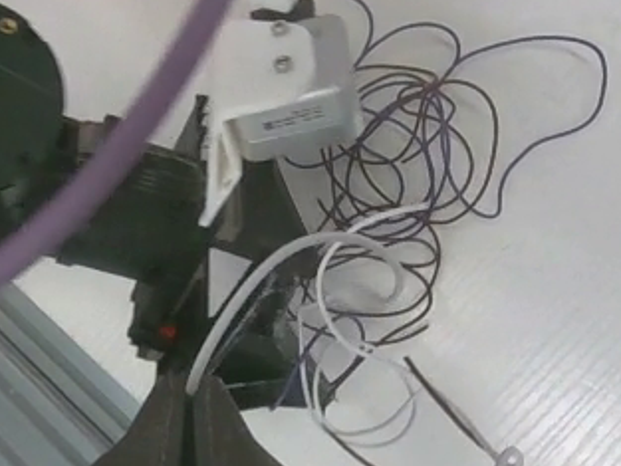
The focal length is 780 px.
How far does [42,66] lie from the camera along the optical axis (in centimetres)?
22.4

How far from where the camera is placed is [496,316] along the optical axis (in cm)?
42.5

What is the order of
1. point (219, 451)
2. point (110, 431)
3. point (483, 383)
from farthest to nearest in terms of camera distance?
point (110, 431), point (483, 383), point (219, 451)

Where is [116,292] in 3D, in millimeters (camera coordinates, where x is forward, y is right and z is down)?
(465, -118, 35)

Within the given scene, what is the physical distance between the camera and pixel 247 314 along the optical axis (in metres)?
0.302

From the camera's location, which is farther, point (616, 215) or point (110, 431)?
point (110, 431)

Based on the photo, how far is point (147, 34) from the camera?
0.483m

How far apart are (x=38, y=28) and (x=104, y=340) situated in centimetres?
20.8

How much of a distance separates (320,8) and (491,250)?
0.556 ft

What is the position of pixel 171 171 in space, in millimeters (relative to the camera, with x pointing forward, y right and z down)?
(299, -54, -24)

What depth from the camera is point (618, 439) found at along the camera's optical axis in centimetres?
40.7

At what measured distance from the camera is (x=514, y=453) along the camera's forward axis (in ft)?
1.354

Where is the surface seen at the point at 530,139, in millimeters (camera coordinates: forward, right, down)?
(436, 114, -49)

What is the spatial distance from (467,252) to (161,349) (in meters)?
0.188

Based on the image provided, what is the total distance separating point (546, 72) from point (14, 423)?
370 millimetres

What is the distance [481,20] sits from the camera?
0.449 m

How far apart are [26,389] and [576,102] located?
357 mm

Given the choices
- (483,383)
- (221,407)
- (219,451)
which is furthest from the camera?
(483,383)

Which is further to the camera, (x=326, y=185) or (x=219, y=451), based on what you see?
(x=326, y=185)

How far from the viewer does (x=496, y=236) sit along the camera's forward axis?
431 millimetres

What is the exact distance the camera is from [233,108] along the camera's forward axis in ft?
0.883

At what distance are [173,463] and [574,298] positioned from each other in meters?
0.358
